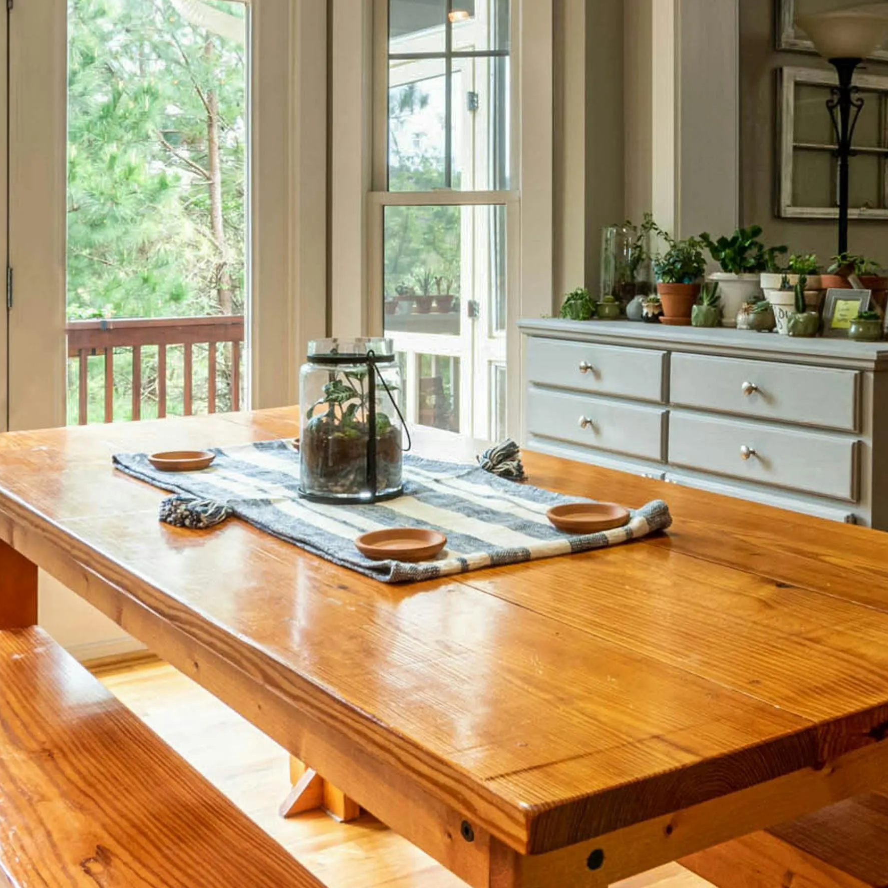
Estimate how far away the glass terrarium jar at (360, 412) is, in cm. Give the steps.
Endpoints: (358, 345), (356, 503)
Real size ≈ 21.1 cm
Apparent size = √((358 − 356)² + (503 − 345)²) = 158 px
Focal length ≈ 1370 px
Distance from the camera = focal length × real size ÷ apparent size = 1370 × 21.1 ÷ 158 = 183.0 cm
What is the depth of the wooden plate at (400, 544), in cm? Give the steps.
Endpoints: (356, 543), (445, 543)
Real size ≈ 10.1 cm
Apparent size = 445 − 356 = 89 px
Distance from the camera = focal length × real size ÷ apparent size = 1370 × 10.1 ÷ 89 = 155.5 cm
